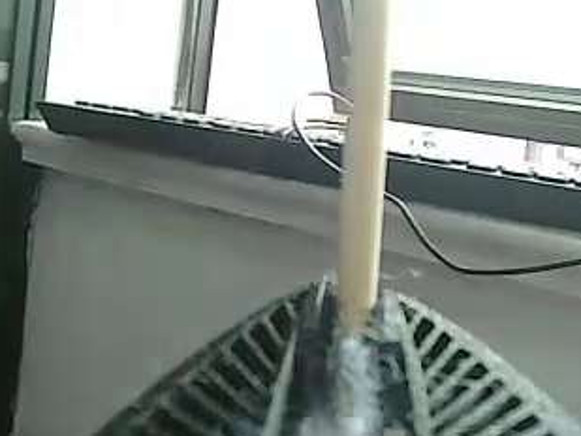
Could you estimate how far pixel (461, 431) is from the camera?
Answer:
9.7 centimetres
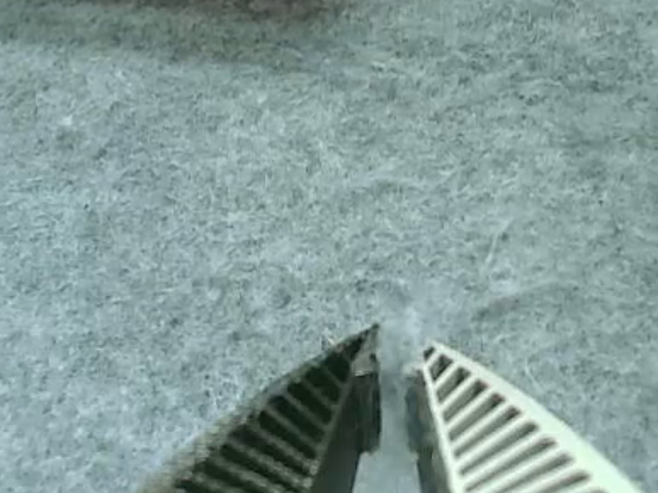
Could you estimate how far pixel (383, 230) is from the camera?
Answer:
17.7 centimetres
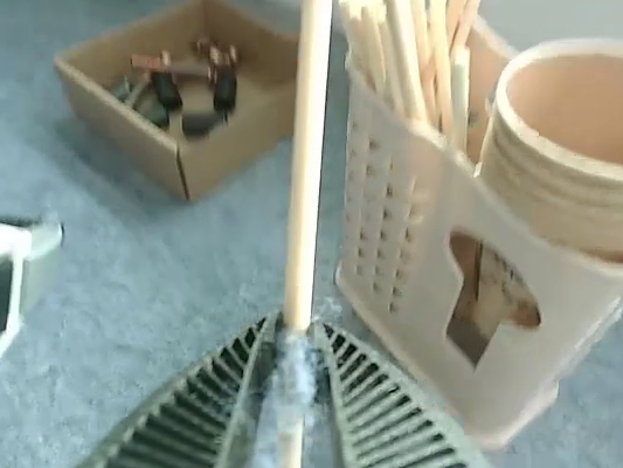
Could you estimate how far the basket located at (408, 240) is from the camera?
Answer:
24.9 centimetres
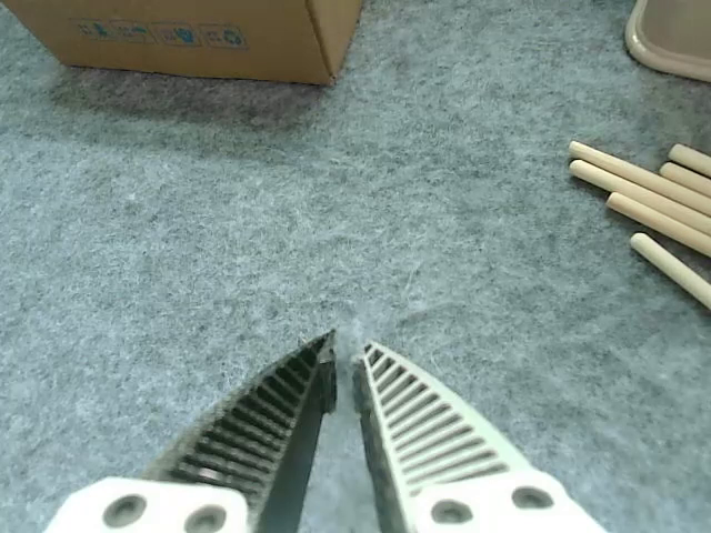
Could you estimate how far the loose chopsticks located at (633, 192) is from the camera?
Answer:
16.4 centimetres
